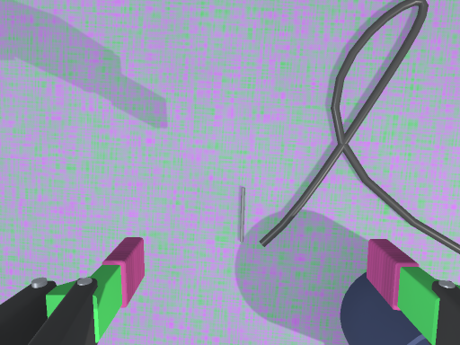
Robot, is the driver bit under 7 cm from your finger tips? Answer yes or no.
No.
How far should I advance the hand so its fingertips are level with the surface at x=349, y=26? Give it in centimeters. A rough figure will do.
Estimated 14 cm.
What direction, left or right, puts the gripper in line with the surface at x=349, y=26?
I'd say right.
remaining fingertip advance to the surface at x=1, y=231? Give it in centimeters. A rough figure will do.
Something like 14 cm.
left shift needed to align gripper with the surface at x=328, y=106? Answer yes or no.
No.
